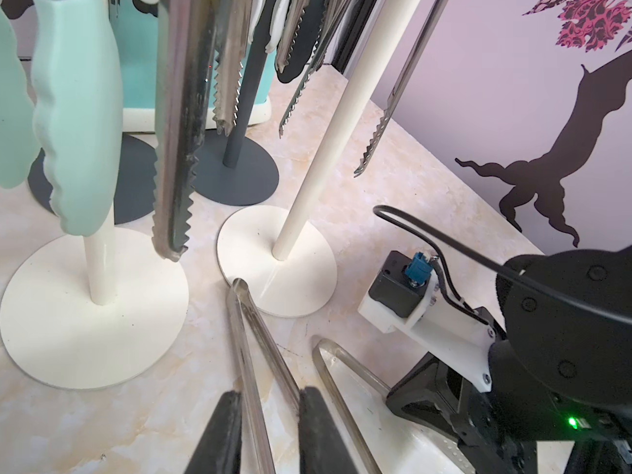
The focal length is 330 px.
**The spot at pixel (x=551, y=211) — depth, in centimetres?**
68.3 cm.

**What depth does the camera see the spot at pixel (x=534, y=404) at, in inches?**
8.7 in.

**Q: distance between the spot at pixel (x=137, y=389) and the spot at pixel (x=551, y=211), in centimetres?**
74.0 cm.

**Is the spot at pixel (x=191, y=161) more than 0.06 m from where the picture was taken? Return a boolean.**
True

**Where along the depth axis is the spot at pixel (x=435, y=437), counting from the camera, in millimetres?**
319 mm.

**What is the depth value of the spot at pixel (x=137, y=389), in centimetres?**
22.9 cm.

